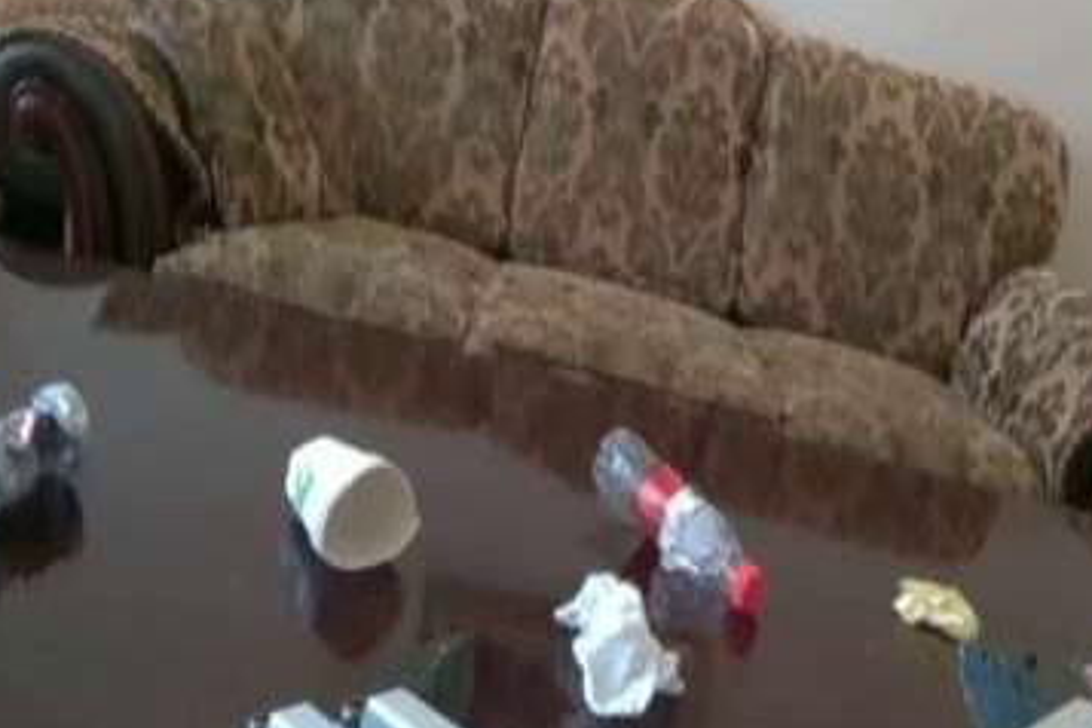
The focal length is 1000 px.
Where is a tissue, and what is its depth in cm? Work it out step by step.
Location: (628, 671)
Endpoints: (581, 585), (648, 709)
Span in the image = sqrt((648 - 581)**2 + (709 - 585)**2) = 141 px
True span ~ 9.9 cm
Distance = focal length * true span / span in the image = 1000 * 9.9 / 141 = 70.2 cm
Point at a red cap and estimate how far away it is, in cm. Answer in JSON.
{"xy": [744, 582], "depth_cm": 89.9}
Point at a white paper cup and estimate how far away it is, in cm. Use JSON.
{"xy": [350, 497], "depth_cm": 77.7}
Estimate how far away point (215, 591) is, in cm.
72.4
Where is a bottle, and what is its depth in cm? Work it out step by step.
Location: (640, 487)
Endpoints: (597, 450), (760, 603)
Span in the image = sqrt((760 - 597)**2 + (603 - 450)**2) = 224 px
True span ~ 20.4 cm
Distance = focal length * true span / span in the image = 1000 * 20.4 / 224 = 91.1 cm
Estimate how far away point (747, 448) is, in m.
1.330
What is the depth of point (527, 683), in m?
0.725
